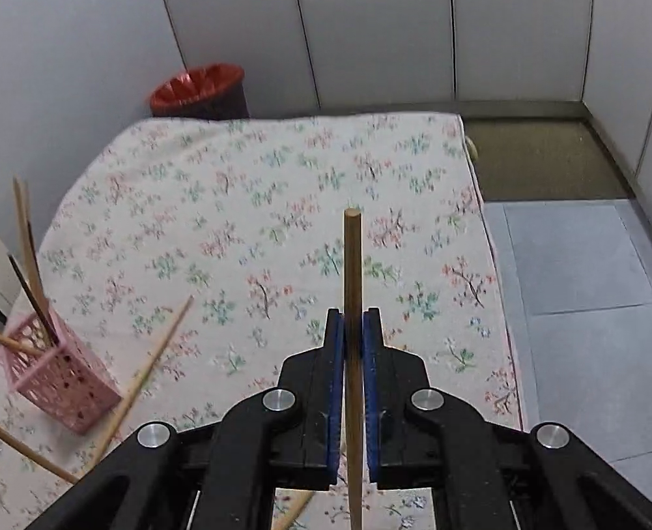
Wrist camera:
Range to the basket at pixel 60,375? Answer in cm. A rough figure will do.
29 cm
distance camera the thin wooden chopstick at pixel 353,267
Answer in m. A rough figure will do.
0.12 m
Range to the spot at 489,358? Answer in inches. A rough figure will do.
12 in
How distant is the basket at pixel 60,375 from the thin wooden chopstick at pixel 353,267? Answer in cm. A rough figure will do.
31 cm
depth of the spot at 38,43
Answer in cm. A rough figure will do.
55 cm
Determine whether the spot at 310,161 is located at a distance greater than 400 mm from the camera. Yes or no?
yes
